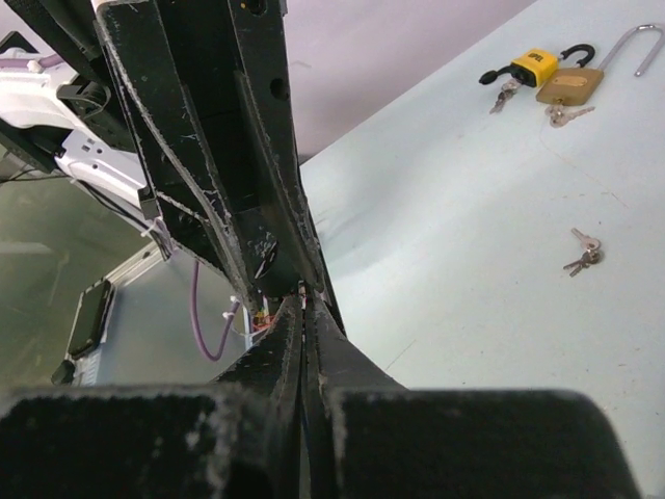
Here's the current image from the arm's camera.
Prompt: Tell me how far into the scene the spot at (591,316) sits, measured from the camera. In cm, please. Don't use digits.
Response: Forty centimetres

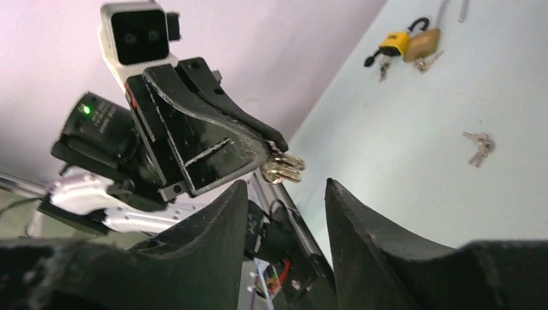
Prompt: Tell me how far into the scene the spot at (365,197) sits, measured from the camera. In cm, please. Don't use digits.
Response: Forty-seven centimetres

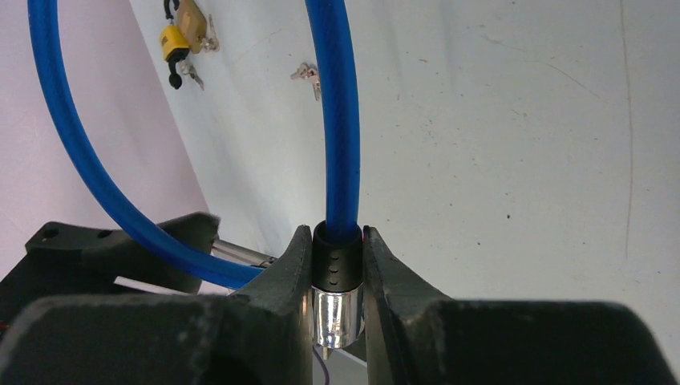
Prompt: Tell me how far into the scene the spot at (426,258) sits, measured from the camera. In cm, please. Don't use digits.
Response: Thirty-four centimetres

